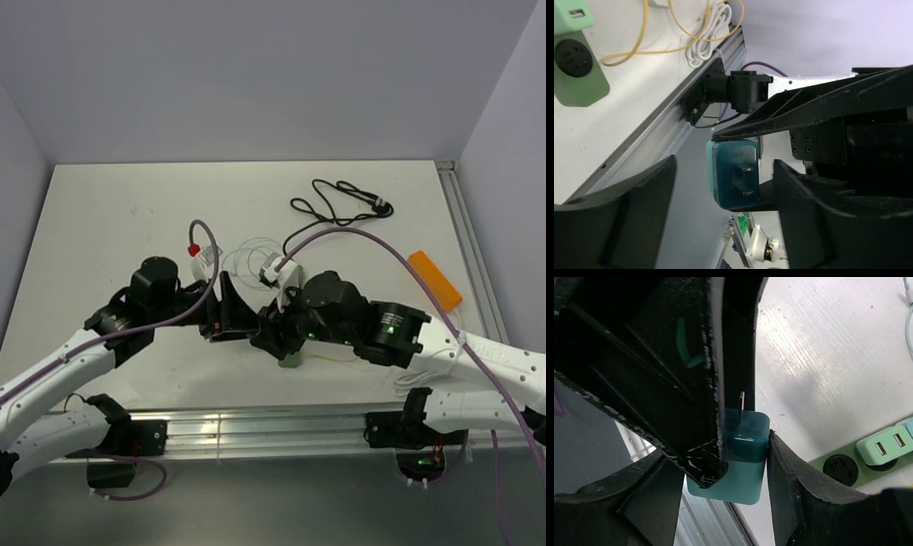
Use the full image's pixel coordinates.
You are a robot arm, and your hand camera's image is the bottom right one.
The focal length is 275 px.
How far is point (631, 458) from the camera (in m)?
0.390
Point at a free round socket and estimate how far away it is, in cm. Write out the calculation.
Pixel: (841, 466)
Edge pixels: (826, 460), (857, 477)
Size in the image = sqrt((857 - 826)^2 + (477 - 460)^2) = 35 px
True size: about 3.6 cm
Distance from the camera = focal length * true size / size in the image = 275 * 3.6 / 35 = 28.3 cm
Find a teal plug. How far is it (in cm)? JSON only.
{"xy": [740, 476], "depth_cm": 13.0}
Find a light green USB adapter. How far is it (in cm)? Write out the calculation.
Pixel: (886, 444)
Edge pixels: (879, 431), (892, 460)
Size in the image = sqrt((892 - 879)^2 + (460 - 431)^2) = 32 px
True size: about 2.8 cm
Distance from the camera = focal length * true size / size in the image = 275 * 2.8 / 32 = 24.1 cm
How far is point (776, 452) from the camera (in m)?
0.112
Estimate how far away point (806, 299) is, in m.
0.369
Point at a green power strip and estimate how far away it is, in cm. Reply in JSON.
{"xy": [858, 462], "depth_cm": 29.6}
